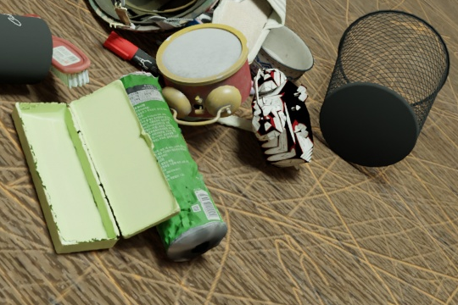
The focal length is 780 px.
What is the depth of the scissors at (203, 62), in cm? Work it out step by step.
Edge pixels: (156, 65), (250, 65)
True span across the line of sight ≈ 13.4 cm
Span in pixels = 250 - 156 = 94 px
Distance from the camera = focal length * true span / span in pixels = 780 * 13.4 / 94 = 111.2 cm
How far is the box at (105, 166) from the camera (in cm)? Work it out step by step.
Edge pixels: (54, 102), (101, 249)
True span across the line of sight ≈ 16.6 cm
Span in pixels = sqrt((101 - 54)^2 + (249 - 102)^2) = 154 px
Distance from the camera = focal length * true span / span in pixels = 780 * 16.6 / 154 = 84.1 cm
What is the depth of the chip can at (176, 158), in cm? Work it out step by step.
Edge pixels: (135, 72), (201, 254)
True span across the line of sight ≈ 22.0 cm
Span in pixels = sqrt((201 - 135)^2 + (254 - 72)^2) = 194 px
Distance from the camera = focal length * true span / span in pixels = 780 * 22.0 / 194 = 88.5 cm
